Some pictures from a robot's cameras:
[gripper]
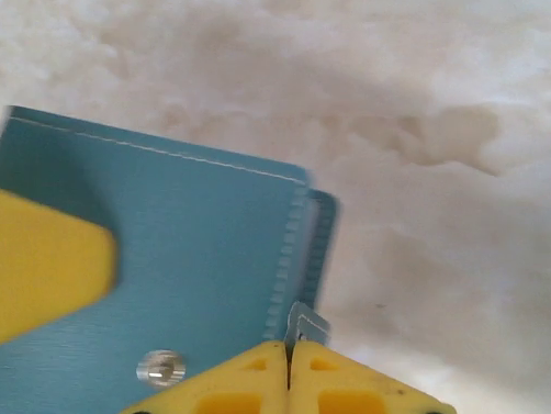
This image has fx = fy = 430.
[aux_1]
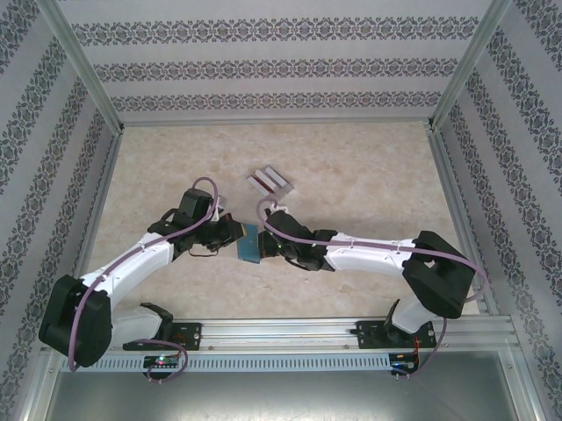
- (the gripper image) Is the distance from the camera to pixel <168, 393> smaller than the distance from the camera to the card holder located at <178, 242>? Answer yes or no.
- Yes.
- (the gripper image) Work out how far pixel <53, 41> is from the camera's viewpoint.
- ~31.6 cm.
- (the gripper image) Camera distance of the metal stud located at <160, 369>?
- ~10.0 cm.
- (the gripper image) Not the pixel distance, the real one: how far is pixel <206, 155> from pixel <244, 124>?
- ~12.2 cm.
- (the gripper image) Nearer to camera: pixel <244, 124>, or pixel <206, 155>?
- Pixel <206, 155>.
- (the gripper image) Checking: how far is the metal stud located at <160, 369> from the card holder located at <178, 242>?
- ~2.9 cm.
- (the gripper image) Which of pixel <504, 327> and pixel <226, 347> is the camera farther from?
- Pixel <504, 327>.
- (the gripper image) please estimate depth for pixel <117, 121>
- ~26.5 cm.
